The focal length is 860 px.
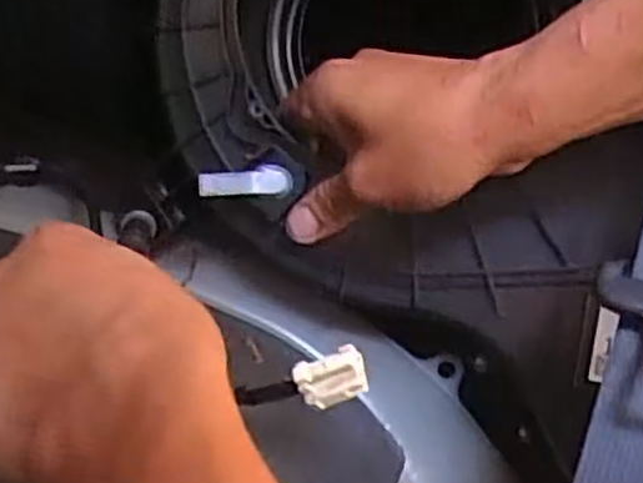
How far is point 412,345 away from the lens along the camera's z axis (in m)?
0.443

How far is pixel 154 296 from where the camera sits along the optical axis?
237mm

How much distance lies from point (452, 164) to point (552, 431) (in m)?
0.176

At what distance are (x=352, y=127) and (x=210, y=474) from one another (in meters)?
0.231

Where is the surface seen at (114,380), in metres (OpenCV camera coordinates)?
(-0.047, 0.032, 0.194)

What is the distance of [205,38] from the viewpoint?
0.421m

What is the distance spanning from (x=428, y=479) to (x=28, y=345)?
271mm

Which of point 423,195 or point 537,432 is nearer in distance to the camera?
point 423,195

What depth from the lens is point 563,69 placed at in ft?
1.053

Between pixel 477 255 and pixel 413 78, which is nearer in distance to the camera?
pixel 413 78

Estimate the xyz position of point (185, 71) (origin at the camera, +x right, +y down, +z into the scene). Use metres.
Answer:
(-0.067, -0.084, 0.425)

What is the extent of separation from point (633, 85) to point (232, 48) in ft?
0.609

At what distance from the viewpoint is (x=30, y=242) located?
10.60 inches

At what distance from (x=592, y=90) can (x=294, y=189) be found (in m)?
0.145

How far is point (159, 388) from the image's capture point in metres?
0.186

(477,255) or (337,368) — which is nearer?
(337,368)

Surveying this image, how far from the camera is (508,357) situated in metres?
0.436

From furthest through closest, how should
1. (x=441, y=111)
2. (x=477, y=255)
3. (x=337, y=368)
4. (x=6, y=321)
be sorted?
(x=477, y=255) → (x=441, y=111) → (x=337, y=368) → (x=6, y=321)

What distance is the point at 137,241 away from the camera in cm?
44.4

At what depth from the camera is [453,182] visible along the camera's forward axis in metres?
0.354

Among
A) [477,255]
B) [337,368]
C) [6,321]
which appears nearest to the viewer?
[6,321]

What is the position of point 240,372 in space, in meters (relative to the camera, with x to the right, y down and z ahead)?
(-0.043, 0.069, 0.450)
